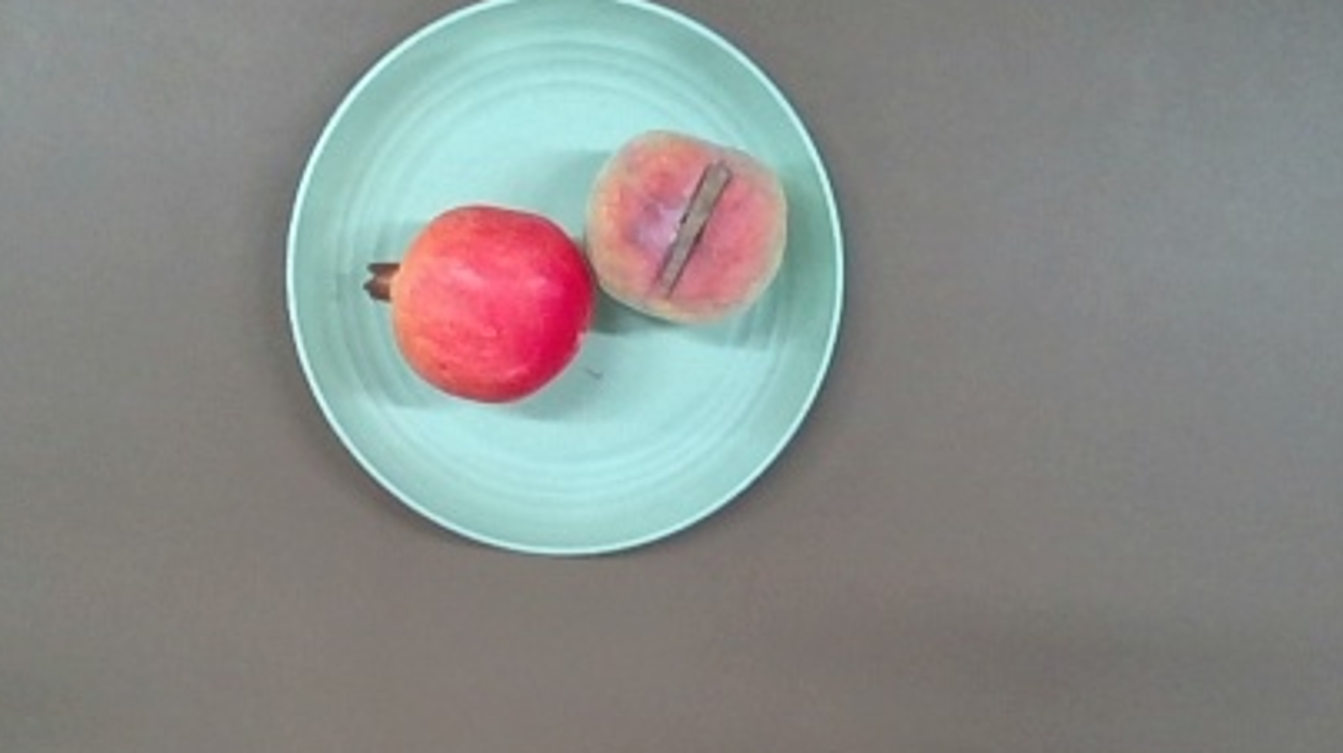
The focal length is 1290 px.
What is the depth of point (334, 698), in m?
0.575
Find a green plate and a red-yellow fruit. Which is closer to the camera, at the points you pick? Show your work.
Green plate: pixel (508, 98), depth ≈ 52.6 cm
Red-yellow fruit: pixel (684, 214), depth ≈ 47.6 cm
Comparison: 47.6 < 52.6
Answer: red-yellow fruit
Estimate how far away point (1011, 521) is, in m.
0.561
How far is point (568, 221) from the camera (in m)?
0.536
